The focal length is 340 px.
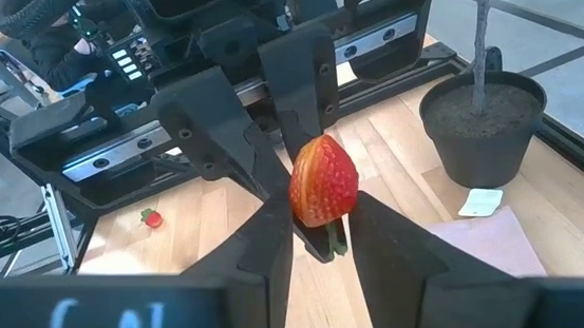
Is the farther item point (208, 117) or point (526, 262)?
point (526, 262)

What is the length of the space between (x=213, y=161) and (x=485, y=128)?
296 millimetres

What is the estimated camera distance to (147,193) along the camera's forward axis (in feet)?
2.20

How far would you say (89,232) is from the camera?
0.65 m

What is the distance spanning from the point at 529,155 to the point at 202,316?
47.3 centimetres

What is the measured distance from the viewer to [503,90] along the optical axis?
0.38m

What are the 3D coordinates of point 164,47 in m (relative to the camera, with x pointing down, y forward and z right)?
(-0.050, 0.146, -0.055)

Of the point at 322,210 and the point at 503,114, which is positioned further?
the point at 503,114

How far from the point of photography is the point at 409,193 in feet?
1.44

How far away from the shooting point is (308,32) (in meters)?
0.14

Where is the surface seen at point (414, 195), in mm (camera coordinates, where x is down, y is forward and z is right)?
(40, 434, 154)

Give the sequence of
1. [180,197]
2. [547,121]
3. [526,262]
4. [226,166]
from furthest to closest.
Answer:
[180,197] → [547,121] → [526,262] → [226,166]

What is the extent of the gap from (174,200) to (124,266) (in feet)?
0.45

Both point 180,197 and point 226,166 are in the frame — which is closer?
point 226,166

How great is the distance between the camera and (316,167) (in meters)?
0.10

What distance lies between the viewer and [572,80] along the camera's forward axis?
1.55 meters

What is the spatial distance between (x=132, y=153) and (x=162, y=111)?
0.04 m

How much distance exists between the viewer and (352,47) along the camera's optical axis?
16.8cm

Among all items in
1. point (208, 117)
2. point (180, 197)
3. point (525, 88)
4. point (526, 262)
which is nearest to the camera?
point (208, 117)

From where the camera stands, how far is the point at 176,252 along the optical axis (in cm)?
52.6

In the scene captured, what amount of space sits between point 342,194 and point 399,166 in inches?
15.93

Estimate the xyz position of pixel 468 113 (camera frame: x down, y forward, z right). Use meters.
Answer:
(-0.054, 0.367, 0.189)

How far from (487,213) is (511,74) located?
15.5cm
